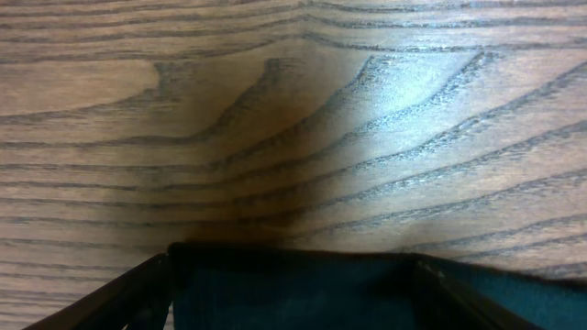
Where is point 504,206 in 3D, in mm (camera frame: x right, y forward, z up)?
(66, 92, -13)

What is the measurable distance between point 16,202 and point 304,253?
0.105m

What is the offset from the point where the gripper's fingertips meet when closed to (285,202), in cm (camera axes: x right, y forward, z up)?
(-0.2, 0.3, 2.2)

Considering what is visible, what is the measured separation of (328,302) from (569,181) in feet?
0.273

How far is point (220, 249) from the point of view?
102 millimetres

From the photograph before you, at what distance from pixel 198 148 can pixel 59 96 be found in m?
0.051

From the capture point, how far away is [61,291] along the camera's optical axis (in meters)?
0.111

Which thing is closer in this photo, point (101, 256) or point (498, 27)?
point (498, 27)

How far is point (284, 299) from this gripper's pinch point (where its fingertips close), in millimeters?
13

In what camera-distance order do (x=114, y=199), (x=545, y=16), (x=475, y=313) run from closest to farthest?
(x=475, y=313) → (x=545, y=16) → (x=114, y=199)

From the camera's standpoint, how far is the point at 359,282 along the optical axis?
9.8cm

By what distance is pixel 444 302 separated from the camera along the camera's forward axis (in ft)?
0.244

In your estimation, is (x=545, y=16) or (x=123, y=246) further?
(x=123, y=246)

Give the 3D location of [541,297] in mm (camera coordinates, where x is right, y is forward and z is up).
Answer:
(79, 94, -42)

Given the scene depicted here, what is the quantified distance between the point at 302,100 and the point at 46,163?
9.2cm

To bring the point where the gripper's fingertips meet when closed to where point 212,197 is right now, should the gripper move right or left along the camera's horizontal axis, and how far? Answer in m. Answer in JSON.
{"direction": "left", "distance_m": 0.027}

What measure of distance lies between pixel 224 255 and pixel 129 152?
0.047m

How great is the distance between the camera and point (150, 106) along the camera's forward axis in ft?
0.318

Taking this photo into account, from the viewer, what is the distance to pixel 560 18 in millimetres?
83

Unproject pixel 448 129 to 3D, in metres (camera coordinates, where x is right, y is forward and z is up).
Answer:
(0.047, 0.090, 0.011)

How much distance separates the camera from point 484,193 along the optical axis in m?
0.092

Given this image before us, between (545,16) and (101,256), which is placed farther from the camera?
(101,256)

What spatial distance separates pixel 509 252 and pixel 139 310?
0.111 m

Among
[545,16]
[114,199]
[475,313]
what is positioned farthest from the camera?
[114,199]

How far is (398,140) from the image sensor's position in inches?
3.61

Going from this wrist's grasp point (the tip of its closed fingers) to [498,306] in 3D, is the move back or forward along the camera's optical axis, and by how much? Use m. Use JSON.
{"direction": "back", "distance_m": 0.032}

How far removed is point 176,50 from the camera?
0.093 metres
